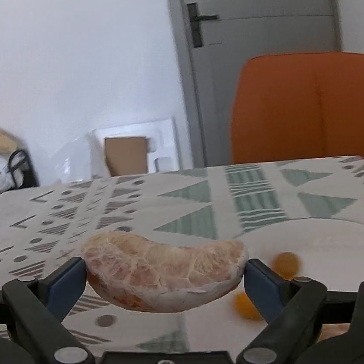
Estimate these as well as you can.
Question: Between the peeled pomelo segment @ (164,274) and the tabletop @ (252,194), which is further from where the shot was taken?
Answer: tabletop

Question: How big is the peeled pomelo segment @ (164,274) along its longest side, in centimeters? Just the number.
Answer: 6.5

